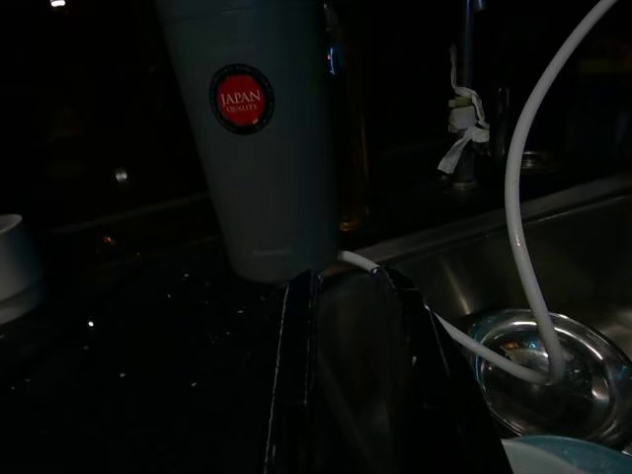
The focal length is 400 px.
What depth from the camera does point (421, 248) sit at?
0.425 metres

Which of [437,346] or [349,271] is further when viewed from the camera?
[349,271]

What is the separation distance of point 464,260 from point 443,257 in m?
0.026

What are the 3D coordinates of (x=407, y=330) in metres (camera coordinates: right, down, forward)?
(0.017, 0.018, 0.076)

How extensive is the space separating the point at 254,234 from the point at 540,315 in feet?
0.805

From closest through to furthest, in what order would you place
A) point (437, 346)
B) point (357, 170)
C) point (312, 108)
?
point (437, 346) → point (312, 108) → point (357, 170)

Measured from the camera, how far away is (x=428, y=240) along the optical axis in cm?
43.2

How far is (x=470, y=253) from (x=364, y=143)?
16.7 cm

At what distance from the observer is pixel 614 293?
49.9cm

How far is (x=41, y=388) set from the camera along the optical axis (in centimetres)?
26.5

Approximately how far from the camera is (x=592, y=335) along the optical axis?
1.408 ft

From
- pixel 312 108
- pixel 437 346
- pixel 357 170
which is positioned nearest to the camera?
pixel 437 346

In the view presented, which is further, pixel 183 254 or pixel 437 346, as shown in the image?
pixel 183 254

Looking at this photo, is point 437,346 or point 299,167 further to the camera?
point 299,167

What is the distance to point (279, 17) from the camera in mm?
277

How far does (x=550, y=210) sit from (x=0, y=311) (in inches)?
22.12

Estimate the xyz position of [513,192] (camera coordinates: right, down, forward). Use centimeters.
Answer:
(17.2, -3.8, 35.2)

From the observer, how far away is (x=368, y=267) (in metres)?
0.403

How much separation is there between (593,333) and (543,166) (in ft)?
0.763

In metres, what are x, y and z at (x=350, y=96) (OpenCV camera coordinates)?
(0.031, -0.136, 0.393)

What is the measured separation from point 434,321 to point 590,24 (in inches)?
12.98

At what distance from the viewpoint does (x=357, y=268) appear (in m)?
0.406

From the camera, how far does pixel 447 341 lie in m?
0.078
